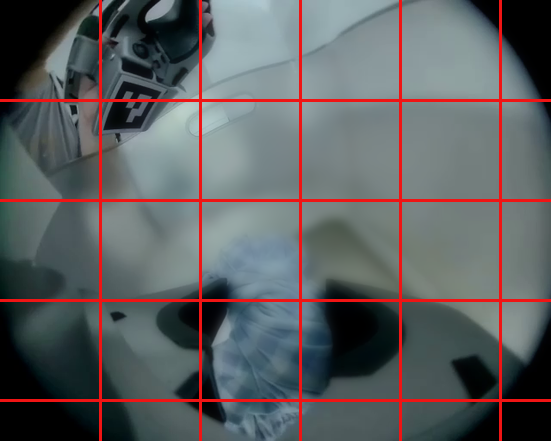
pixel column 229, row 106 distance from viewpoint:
0.233 m
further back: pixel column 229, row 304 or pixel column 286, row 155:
Pixel column 286, row 155
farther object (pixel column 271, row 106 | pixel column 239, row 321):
Pixel column 271, row 106
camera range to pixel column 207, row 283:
0.065 m
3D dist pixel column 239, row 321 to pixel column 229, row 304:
0.013 m
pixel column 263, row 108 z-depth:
0.248 m
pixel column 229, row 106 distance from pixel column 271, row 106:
0.098 m
